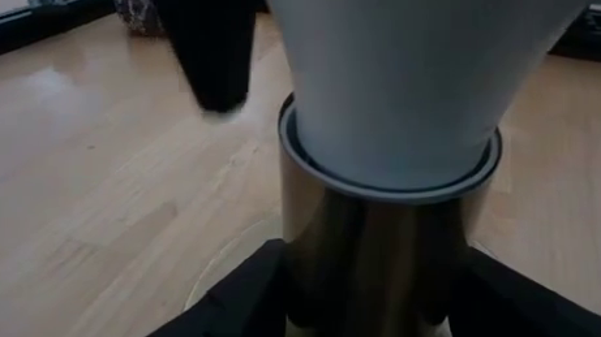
- gap fingertips the brass socket at (377, 285): 3 centimetres
